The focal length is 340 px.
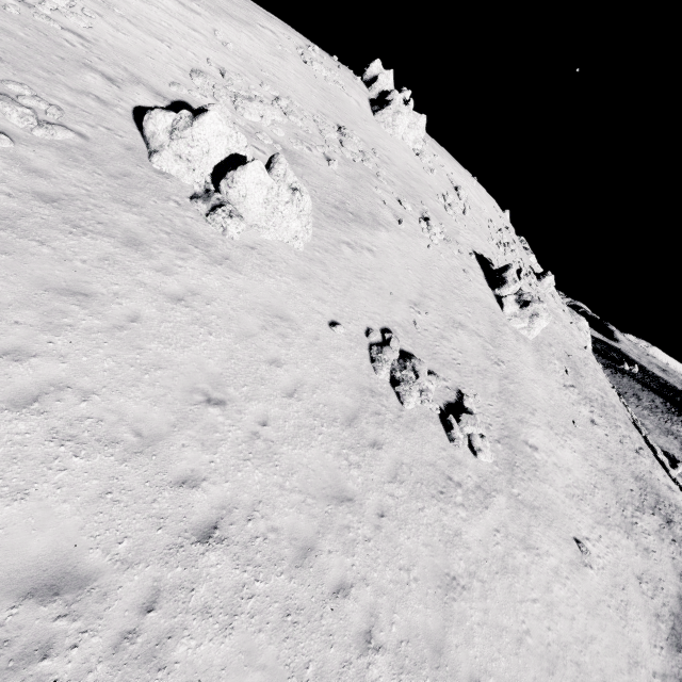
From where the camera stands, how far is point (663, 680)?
41.6ft

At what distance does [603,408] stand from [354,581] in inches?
1291

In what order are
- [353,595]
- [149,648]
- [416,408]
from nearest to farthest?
[149,648] < [353,595] < [416,408]

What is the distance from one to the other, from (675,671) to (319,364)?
1838cm

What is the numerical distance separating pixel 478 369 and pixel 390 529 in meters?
12.3

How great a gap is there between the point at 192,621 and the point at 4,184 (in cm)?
1099

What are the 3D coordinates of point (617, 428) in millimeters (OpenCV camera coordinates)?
(23619, 7509, 29125)

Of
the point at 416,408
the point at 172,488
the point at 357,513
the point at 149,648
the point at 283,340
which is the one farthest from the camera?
the point at 416,408

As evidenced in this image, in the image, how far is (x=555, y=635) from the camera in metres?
10.9

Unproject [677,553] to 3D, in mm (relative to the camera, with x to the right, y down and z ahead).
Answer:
(19380, 12254, 19656)

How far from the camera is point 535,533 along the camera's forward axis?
44.6 ft

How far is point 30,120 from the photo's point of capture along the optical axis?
10.0 m

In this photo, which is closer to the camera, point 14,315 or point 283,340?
point 14,315

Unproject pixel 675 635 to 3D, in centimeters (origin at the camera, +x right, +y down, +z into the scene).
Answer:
(1451, 1280, 1481)

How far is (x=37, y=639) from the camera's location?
4.75 metres

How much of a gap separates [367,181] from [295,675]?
82.5 feet

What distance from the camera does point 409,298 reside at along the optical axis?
18.8 meters

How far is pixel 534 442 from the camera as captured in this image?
722 inches

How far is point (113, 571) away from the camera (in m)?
5.61

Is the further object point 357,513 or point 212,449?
point 357,513

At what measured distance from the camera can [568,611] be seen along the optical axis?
39.4ft

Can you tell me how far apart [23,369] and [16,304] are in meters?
1.62
